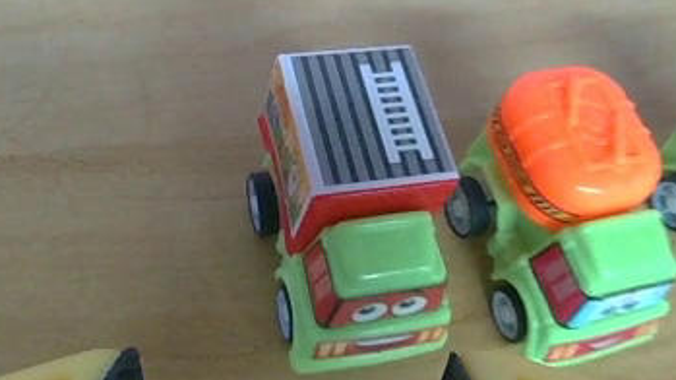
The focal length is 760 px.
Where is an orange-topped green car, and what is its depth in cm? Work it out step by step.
Location: (562, 169)
Endpoints: (509, 88), (626, 348)
Size in the image = sqrt((626 - 509)^2 + (348 - 88)^2) = 285 px
Real size ≈ 5.4 cm
Depth = focal length * real size / size in the image = 760 * 5.4 / 285 = 14.4 cm
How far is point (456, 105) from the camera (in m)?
0.181
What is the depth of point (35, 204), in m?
0.153
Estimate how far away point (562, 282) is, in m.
0.134
